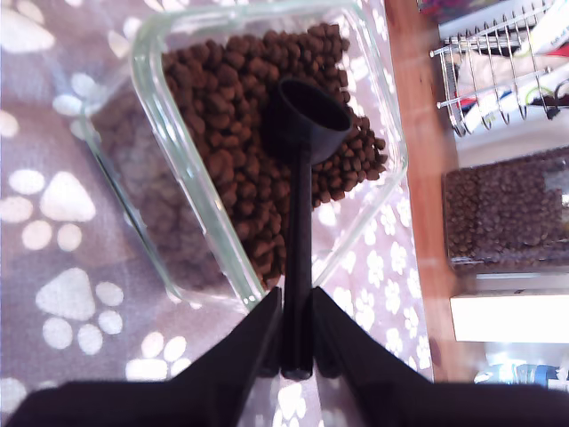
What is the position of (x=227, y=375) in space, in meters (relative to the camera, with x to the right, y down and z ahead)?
(-0.012, 0.031, 0.079)

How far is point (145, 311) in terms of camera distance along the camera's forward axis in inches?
6.79

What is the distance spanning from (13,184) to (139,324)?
7.1cm

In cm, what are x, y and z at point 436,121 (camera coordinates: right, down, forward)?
(20.9, -13.4, 57.8)

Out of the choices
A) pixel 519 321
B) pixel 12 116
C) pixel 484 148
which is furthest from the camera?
pixel 484 148

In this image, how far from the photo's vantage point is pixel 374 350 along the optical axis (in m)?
0.090

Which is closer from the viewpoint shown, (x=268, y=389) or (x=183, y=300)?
(x=268, y=389)

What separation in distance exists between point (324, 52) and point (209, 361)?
21.1 cm

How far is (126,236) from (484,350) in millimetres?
584

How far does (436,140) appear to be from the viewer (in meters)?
0.569

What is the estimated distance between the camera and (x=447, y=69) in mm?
588

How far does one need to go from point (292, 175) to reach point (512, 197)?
1.376 feet

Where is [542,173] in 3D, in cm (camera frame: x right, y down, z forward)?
(30.0, -4.9, 48.2)

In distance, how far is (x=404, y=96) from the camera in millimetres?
487

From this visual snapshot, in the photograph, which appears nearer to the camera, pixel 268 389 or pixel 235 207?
pixel 268 389

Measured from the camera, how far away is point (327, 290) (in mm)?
286

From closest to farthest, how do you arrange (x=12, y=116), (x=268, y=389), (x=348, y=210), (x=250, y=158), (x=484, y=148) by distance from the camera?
1. (x=268, y=389)
2. (x=12, y=116)
3. (x=250, y=158)
4. (x=348, y=210)
5. (x=484, y=148)

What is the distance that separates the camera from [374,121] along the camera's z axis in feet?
0.898

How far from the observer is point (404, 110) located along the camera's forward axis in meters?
0.480

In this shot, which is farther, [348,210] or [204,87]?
[348,210]

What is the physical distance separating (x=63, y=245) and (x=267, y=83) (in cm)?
11.5

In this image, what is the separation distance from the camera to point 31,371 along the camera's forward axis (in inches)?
5.34

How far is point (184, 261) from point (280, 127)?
78 millimetres
